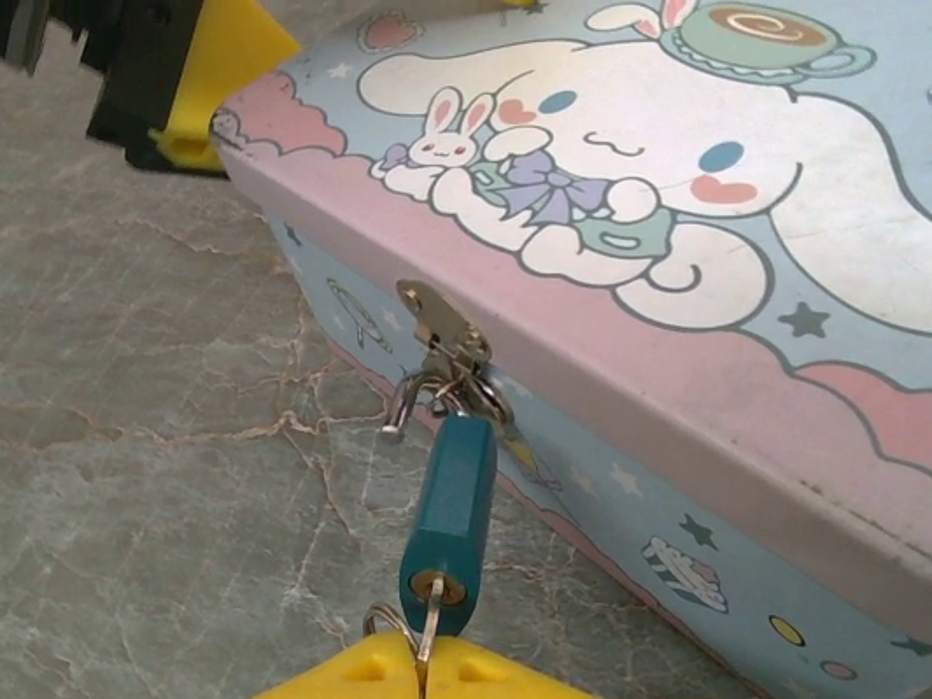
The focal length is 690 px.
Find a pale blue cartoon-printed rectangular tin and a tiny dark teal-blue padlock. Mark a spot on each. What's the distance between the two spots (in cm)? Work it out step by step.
Pale blue cartoon-printed rectangular tin: pixel (698, 214), depth ~ 10.3 cm
Tiny dark teal-blue padlock: pixel (445, 543), depth ~ 9.5 cm
Difference in the image plane ~ 6.1 cm
Depth difference = 10.3 - 9.5 = 0.8 cm
Total distance = sqrt(difference in the image plane**2 + depth difference**2) = sqrt(6.1**2 + 0.8**2) = 6.2 cm
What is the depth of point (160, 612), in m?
0.168
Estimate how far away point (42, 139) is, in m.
0.346
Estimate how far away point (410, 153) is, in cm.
13.0
